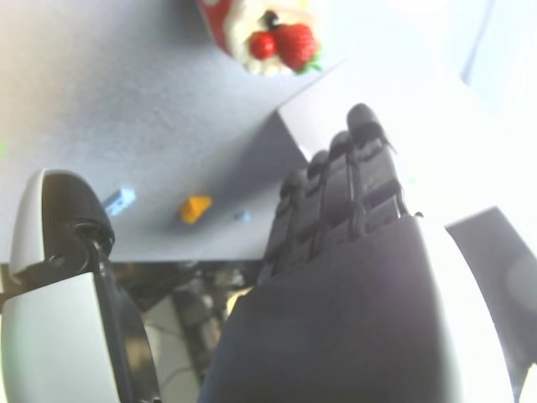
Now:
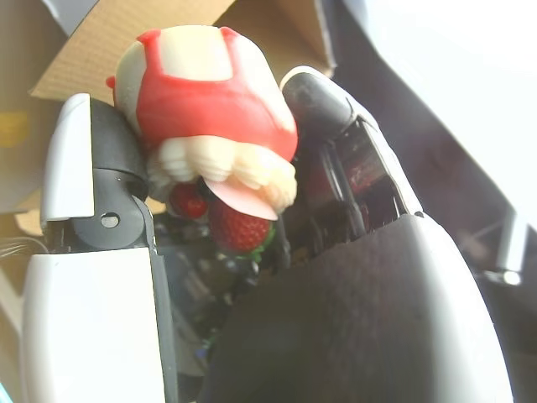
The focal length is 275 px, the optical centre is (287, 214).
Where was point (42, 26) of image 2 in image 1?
[260, 149]
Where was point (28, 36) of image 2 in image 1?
[249, 154]
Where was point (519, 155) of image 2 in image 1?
out of view
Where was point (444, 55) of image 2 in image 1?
out of view
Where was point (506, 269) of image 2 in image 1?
out of view
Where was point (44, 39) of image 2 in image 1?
[256, 156]
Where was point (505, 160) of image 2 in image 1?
out of view
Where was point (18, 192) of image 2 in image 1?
[162, 248]
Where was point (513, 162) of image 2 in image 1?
out of view
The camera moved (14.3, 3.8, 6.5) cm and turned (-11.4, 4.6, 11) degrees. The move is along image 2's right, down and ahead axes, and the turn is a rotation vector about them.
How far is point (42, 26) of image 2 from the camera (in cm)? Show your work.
Match in image 1: (260, 149)
Lens distortion: too large to triangulate
Depth ~ 23.9 cm
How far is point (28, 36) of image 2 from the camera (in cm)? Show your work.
Match in image 1: (249, 154)
Lens distortion: too large to triangulate
Depth ~ 23.9 cm
